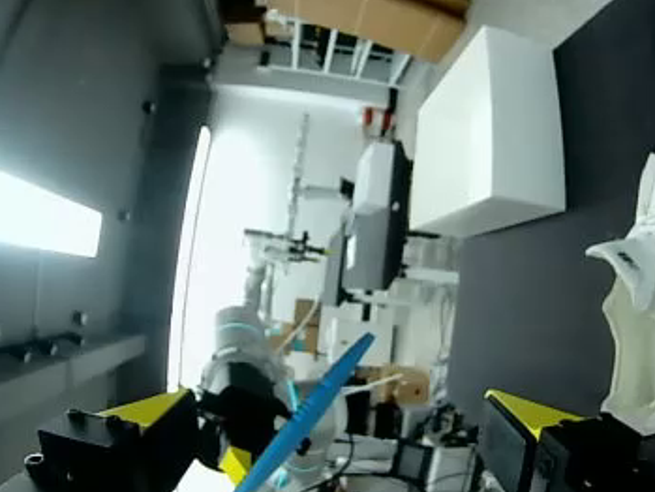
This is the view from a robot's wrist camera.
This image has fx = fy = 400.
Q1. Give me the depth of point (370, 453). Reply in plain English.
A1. Point (370, 453) lies at roughly 2.13m from the camera.

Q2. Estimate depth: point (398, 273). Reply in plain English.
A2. The distance from the camera to point (398, 273) is 1.75m.

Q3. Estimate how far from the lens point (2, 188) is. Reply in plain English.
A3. The range from the camera to point (2, 188) is 1.31m.

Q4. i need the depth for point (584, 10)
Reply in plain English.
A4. Point (584, 10) has a depth from the camera of 1.33m.

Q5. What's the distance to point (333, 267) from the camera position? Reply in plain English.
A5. In this image, the depth of point (333, 267) is roughly 3.32m.

